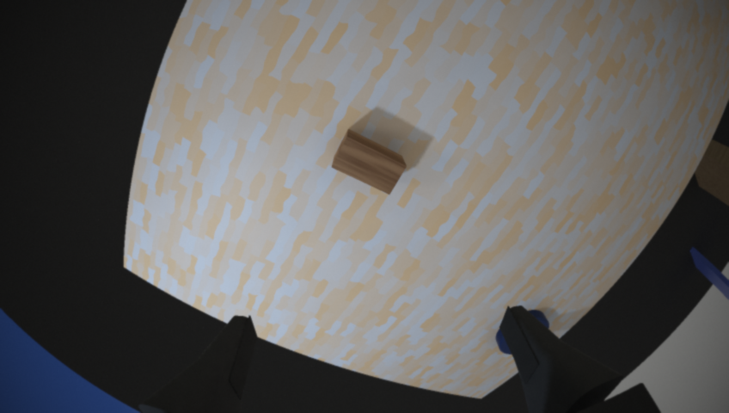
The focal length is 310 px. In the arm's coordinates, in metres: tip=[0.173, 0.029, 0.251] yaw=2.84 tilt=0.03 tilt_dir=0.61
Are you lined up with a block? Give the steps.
Block: at (369, 162)
Where the gripper would land: (368, 166)
Error right in the image ~ 0.001 m
Error up in the image ~ 0.003 m
Image right, in the arm's axes = (cos(yaw), sin(yaw)) = (cos(2.84), sin(2.84)) = (-0.955, 0.297)
Image up, in the arm's axes = (-sin(yaw), cos(yaw)) = (-0.297, -0.955)
Move = error right * image right + error up * image up = 0.001 * (-0.955, 0.297) + 0.003 * (-0.297, -0.955) = (-0.002, -0.003) m
Goal = tip + move = (0.173, 0.029) + (-0.002, -0.003) = (0.171, 0.026) m
Length of the move = sqrt((-0.002)**2 + (-0.003)**2) = 0.004 m
Lined up (within 0.02 m)? 0.004 < 0.02, so yes
